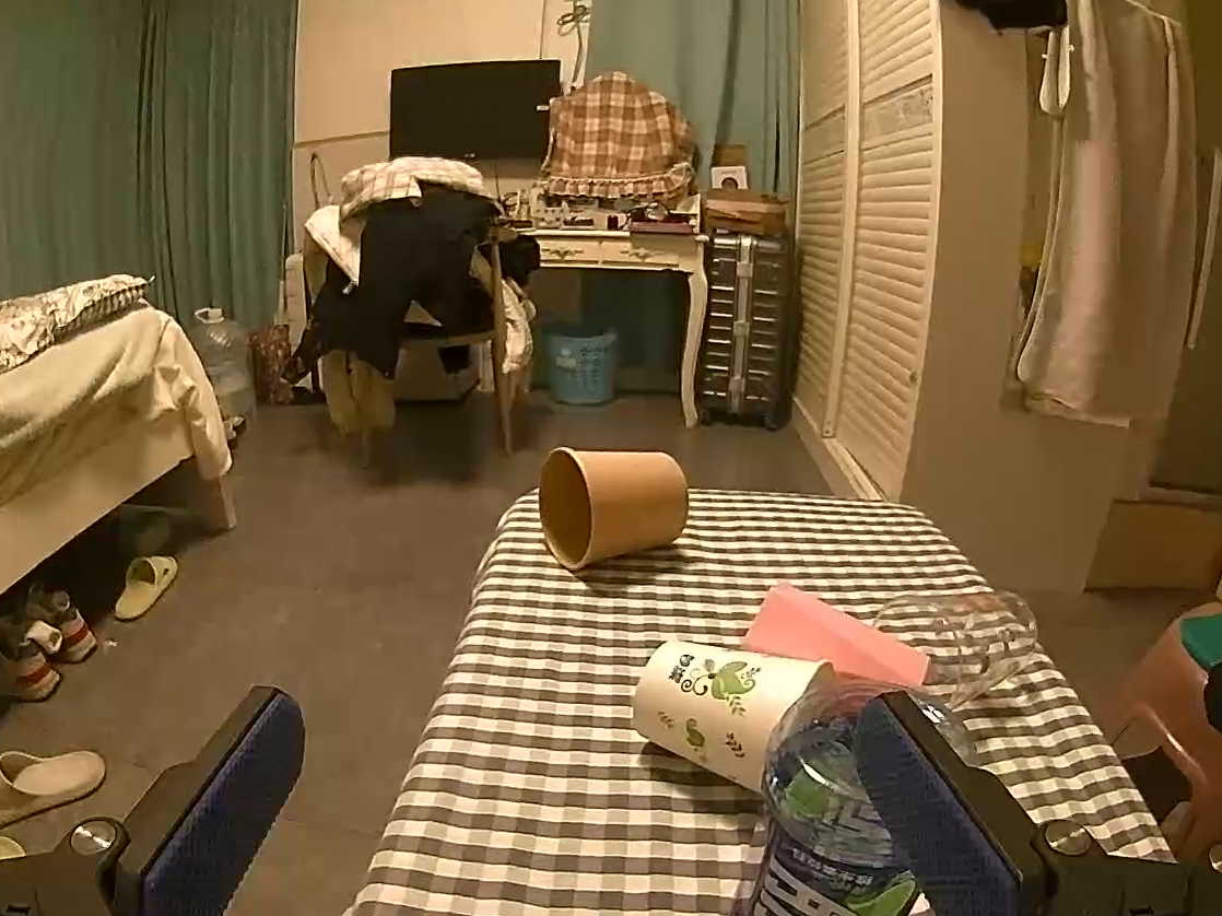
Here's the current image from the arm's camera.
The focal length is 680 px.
Would it be wrong to deny that the pink cup at pixel 834,636 is to the left of the brown paper cup at pixel 612,507, from the camera's perspective?
[a] no
[b] yes
a
After rotating the image 180 degrees, would the white floral paper cup at pixel 730,709 be shown higher than the brown paper cup at pixel 612,507?
[a] no
[b] yes
b
If a robot sorting these two by position mixed up its rule and ordered them right-to-left instead of left-to-right, which comes first, the pink cup at pixel 834,636 or the brown paper cup at pixel 612,507?
[a] the brown paper cup
[b] the pink cup
b
Moving at the same steady speed straight from the camera, which could the gripper reach last, the pink cup at pixel 834,636 or the brown paper cup at pixel 612,507?
[a] the pink cup
[b] the brown paper cup
b
